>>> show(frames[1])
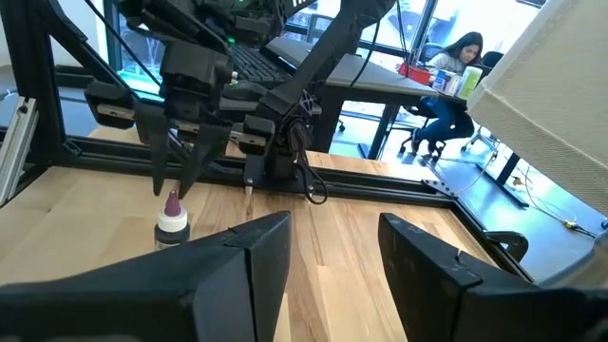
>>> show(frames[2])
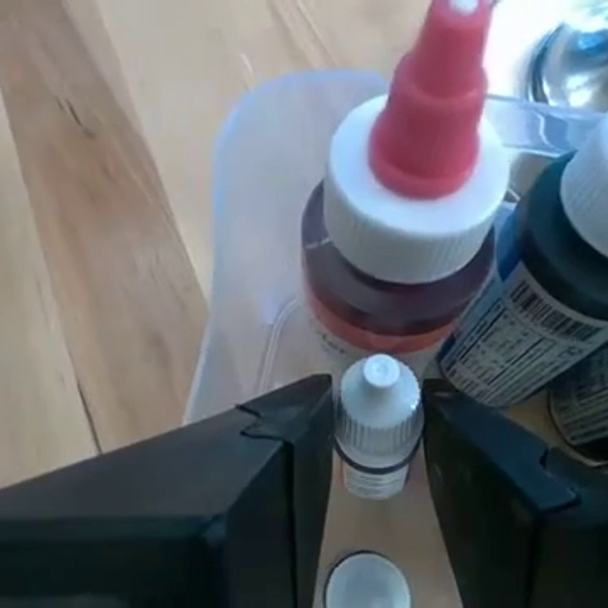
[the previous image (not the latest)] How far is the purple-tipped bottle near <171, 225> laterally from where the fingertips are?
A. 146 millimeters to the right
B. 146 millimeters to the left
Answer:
B
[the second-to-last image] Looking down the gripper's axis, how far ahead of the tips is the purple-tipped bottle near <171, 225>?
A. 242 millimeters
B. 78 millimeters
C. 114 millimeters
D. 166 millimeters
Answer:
D
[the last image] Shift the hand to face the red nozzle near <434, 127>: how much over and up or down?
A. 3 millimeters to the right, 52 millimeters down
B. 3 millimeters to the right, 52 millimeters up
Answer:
B
